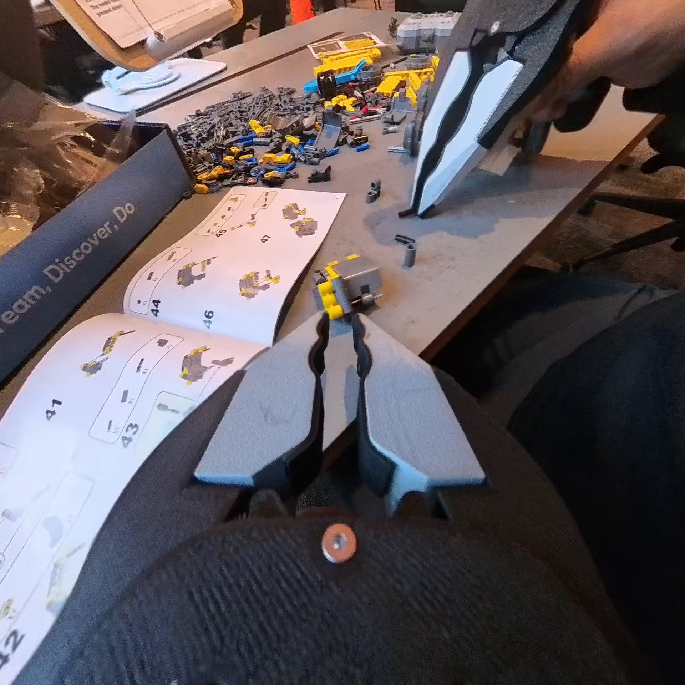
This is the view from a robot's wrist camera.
Q: Which is nearer to the camera, would you say: the open instruction booklet at <229, 259> or the small grey-and-yellow brick assembly at <346, 285>?
A: The small grey-and-yellow brick assembly.
Q: Which is nearer to the camera, would you say: the surface at <164, 592> or the dark box at <85, 237>?
A: The surface at <164, 592>.
Q: Which is nearer to the camera, would you say: the surface at <193, 639> or the surface at <600, 331>?
A: The surface at <193, 639>.
